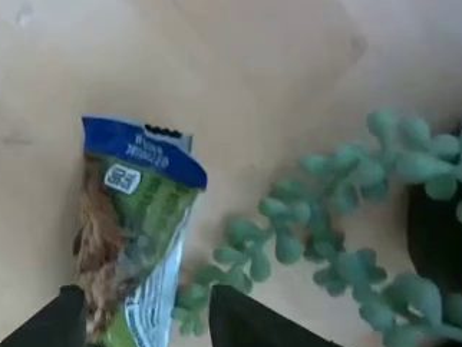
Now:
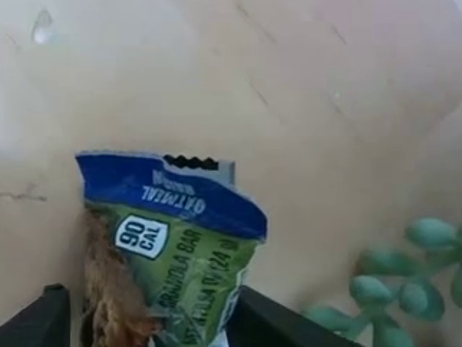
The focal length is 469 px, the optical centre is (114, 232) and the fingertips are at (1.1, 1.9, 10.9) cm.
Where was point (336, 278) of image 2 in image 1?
[249, 199]
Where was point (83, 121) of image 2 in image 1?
[57, 83]
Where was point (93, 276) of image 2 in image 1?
[85, 202]
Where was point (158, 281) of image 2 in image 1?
[130, 210]
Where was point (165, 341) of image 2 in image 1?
[131, 252]
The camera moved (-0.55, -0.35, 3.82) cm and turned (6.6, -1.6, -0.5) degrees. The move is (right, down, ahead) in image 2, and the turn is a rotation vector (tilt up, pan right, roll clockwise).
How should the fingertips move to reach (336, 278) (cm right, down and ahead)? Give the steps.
Same point in image 1: (249, 199)
Lens distortion: small
Without the rotation = (249, 199) rotated by (-6.6, 1.6, 0.5) degrees = (263, 254)
Parallax in x = 263 - 336 = -73 px
Pixels from centre = 263 - 114 = 149 px
Depth = (focal length * move right - pixels from centre * move ahead) / parallax = (469 * (-0.55) - 149 * 3.82) / (-73) = (-257.95 - 569.18) / (-73) = -827.13 / (-73) = 11.3 cm
Right of the camera = (x - centre x) * depth / focal length = (336 - 114) * 11.3 / 469 = 5.3 cm
Down from the camera = (y - centre y) * depth / focal length = (278 - 232) * 11.3 / 469 = 1.1 cm
Offset = (right, down, depth) - fingertips = (5.3, 1.1, 11.3) - (1.1, 1.9, 10.9) = (4.2, -0.8, 0.4) cm
Between the fingers? maybe
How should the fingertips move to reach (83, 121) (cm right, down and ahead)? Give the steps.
Same point in image 1: (57, 83)
Lens distortion: small
Without the rotation = (57, 83) rotated by (-6.6, 1.6, 0.5) degrees = (73, 141)
Parallax in y = 141 - 121 = 20 px
Pixels from centre = 141 - 232 = -91 px
Depth = (focal length * move down - pixels from centre * move ahead) / parallax = (469 * (-0.35) - (-91) * 3.82) / 20 = (-164.15 - (-347.62)) / 20 = 183.47 / 20 = 9.2 cm
Right of the camera = (x - centre x) * depth / focal length = (83 - 114) * 9.2 / 469 = -0.6 cm
Down from the camera = (y - centre y) * depth / focal length = (121 - 232) * 9.2 / 469 = -2.2 cm
Offset = (right, down, depth) - fingertips = (-0.6, -2.2, 9.2) - (1.1, 1.9, 10.9) = (-1.7, -4.1, -1.7) cm
Between the fingers? no
